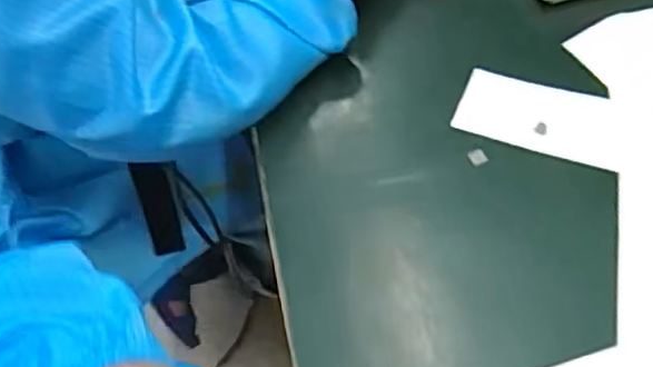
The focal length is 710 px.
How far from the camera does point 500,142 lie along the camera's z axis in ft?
1.57

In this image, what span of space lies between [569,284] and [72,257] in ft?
0.90

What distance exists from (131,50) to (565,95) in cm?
29.7

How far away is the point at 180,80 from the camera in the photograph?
1.478 ft

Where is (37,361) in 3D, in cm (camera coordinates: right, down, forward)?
(-11.3, 6.9, 28.9)

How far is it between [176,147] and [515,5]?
0.29 metres

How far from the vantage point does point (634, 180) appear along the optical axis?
0.47 metres

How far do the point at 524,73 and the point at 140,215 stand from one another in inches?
16.16

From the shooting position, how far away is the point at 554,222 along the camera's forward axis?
0.44 m

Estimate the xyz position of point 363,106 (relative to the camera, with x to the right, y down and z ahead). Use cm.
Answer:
(2.8, -5.8, 51.5)

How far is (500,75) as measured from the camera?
51.3 centimetres

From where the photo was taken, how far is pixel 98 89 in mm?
433

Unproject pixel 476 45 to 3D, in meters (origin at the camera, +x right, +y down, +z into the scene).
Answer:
(0.117, -0.109, 0.539)

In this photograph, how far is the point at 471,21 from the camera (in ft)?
1.81

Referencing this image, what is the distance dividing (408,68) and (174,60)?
0.602ft

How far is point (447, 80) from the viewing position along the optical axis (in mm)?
518

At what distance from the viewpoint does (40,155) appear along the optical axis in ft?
2.10

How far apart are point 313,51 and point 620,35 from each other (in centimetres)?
22.9
